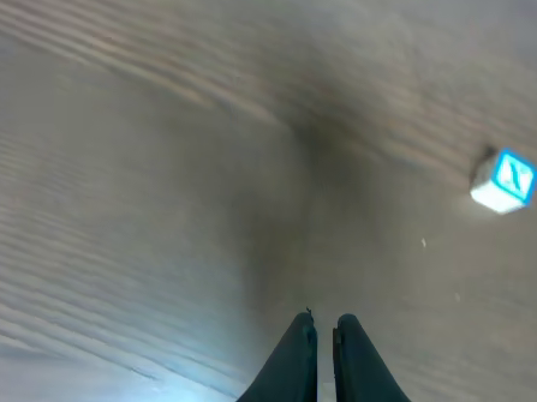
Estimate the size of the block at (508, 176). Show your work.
Physical span ≈ 4.4 cm
Endpoints: (491, 209), (519, 156)
Span in pixels = √((519 − 491)² + (209 − 156)²) = 60 px
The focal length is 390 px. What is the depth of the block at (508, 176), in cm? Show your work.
Distance from the camera = focal length × physical span ÷ span in pixels = 390 × 4.4 ÷ 60 = 28.6 cm
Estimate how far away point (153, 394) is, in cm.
22.8
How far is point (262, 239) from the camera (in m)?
0.264
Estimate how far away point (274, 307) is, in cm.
25.4
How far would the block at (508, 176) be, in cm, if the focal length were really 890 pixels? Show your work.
Distance from the camera = focal length × physical span ÷ span in pixels = 890 × 4.4 ÷ 60 = 65.3 cm
